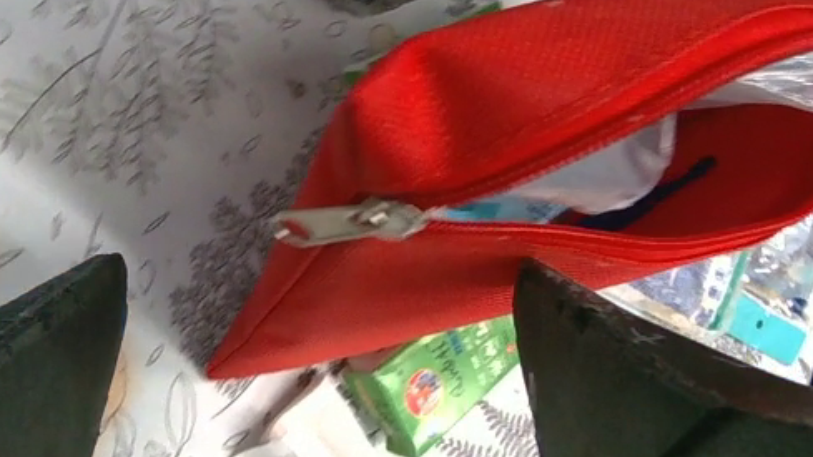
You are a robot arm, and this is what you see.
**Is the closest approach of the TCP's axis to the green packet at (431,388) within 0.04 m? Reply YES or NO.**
NO

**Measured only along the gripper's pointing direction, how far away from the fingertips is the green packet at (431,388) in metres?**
0.016 m

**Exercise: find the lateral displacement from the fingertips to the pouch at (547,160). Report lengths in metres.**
0.036 m right

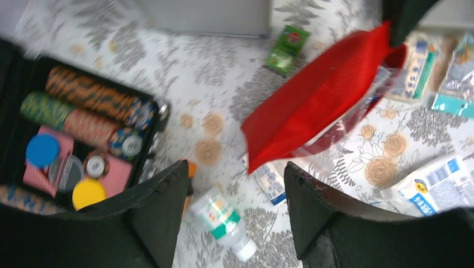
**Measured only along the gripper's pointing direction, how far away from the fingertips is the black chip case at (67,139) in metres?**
0.141 m

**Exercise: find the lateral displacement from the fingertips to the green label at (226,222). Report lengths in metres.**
0.012 m left

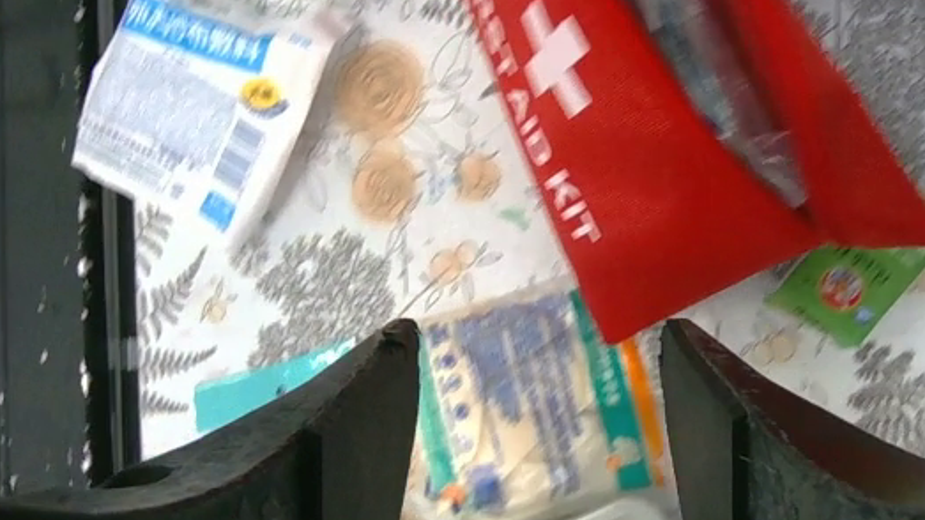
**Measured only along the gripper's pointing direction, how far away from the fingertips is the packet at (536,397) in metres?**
0.063 m

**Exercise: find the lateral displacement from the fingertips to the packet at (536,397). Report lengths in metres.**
0.002 m left

